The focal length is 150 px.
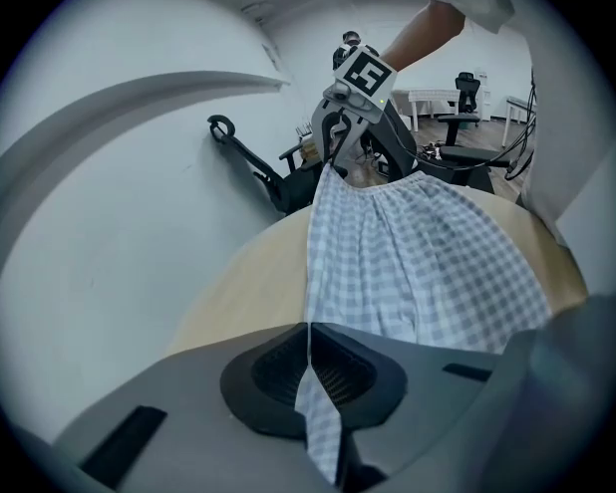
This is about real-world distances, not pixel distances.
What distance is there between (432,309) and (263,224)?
1.220m

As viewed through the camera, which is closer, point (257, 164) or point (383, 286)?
point (383, 286)

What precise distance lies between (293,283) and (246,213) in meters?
0.942

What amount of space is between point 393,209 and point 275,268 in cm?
24.5

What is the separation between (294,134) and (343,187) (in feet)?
8.908

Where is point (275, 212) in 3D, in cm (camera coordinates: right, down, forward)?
(-30.6, -32.2, 139.5)

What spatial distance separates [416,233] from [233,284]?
357 mm

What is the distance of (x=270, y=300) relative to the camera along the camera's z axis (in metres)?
0.247

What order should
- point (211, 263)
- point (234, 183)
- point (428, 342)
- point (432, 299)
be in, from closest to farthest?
point (428, 342) < point (432, 299) < point (211, 263) < point (234, 183)

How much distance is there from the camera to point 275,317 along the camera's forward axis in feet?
0.735

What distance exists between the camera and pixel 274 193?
3.349ft

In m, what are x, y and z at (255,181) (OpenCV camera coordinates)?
(-0.442, -0.551, 1.186)

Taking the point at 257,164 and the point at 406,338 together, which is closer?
the point at 406,338

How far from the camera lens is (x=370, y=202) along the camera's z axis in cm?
28.1

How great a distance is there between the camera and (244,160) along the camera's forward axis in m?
1.074

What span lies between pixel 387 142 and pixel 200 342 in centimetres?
90.4

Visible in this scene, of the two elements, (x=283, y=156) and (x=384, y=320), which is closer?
(x=384, y=320)

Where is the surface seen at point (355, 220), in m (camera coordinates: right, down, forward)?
(0.085, -0.047, 0.263)

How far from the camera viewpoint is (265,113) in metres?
1.441

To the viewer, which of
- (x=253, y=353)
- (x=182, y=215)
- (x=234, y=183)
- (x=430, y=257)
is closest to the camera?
(x=253, y=353)

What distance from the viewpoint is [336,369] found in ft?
0.244

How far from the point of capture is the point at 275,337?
0.261 feet

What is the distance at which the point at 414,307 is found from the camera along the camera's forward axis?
149 mm
